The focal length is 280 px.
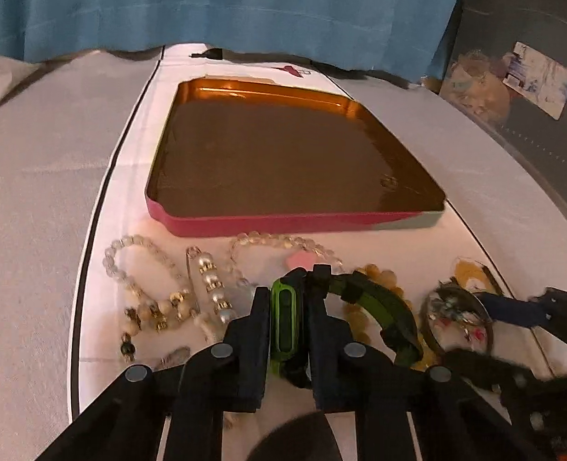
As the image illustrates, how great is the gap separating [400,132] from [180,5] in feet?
1.524

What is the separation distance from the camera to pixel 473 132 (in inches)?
18.27

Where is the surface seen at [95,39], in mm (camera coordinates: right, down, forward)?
(-380, -376, 372)

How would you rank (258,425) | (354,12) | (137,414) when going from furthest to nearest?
1. (354,12)
2. (258,425)
3. (137,414)

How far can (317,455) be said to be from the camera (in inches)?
3.96

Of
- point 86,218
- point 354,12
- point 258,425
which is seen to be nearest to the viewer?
point 258,425

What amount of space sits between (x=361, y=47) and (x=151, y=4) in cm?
40.1

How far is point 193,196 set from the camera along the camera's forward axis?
0.657 feet

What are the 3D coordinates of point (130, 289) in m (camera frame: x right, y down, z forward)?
(-0.086, 0.034, 0.141)

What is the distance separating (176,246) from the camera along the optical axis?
0.550 feet

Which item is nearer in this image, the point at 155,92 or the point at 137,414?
the point at 137,414

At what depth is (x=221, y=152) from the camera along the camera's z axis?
0.812 ft

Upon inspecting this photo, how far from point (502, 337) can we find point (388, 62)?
60.4 centimetres

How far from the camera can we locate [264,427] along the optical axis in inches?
4.24

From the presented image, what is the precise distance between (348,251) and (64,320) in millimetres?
187

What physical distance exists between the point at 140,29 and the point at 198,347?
20.52 inches

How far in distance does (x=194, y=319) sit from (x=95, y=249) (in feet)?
0.281

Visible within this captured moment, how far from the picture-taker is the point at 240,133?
27.6 centimetres

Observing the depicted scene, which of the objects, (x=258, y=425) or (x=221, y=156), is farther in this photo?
(x=221, y=156)

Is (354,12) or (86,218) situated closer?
(86,218)

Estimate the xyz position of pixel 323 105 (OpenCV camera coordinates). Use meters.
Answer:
(0.057, -0.179, 0.376)

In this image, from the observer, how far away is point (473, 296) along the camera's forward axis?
0.168m

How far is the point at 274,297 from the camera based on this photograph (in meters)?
0.112
